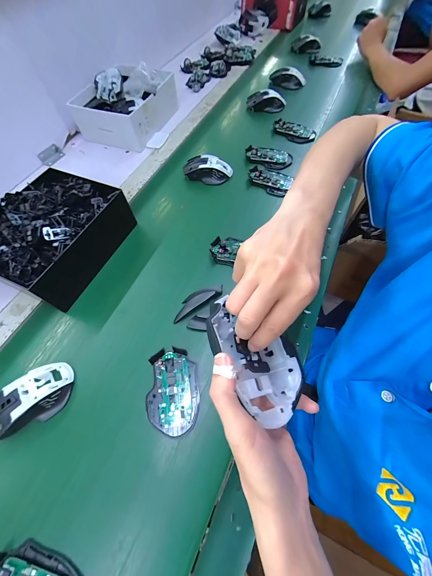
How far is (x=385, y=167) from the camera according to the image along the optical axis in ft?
0.85

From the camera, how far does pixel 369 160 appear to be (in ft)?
0.90

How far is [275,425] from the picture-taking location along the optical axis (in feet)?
0.59

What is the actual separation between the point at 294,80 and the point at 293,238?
0.83 m

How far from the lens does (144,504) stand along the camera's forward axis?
0.986ft

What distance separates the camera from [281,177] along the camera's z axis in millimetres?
535

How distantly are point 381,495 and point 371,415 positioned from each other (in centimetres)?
5.9

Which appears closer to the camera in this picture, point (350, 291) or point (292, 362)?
point (292, 362)

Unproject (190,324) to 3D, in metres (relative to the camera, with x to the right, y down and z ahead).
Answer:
(-0.042, 0.060, 0.379)

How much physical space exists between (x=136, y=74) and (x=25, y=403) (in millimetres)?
785

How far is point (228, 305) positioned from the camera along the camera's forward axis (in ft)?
0.60

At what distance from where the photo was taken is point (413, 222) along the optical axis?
9.78 inches

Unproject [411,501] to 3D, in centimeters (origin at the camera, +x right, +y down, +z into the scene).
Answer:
(14.9, 16.2, 17.6)

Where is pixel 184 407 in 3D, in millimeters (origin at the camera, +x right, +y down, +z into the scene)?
(-44, 167, 325)

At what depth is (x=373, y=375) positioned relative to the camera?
0.777 feet

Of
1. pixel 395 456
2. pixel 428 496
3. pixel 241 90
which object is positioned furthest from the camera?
pixel 241 90

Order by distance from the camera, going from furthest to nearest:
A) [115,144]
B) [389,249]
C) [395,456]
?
[115,144]
[389,249]
[395,456]

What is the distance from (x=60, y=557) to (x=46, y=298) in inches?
12.51

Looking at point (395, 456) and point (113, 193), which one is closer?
point (395, 456)

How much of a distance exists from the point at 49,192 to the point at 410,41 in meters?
1.71

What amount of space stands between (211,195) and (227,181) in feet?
0.16

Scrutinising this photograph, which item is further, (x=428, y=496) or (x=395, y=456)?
(x=395, y=456)

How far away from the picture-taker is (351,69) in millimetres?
748
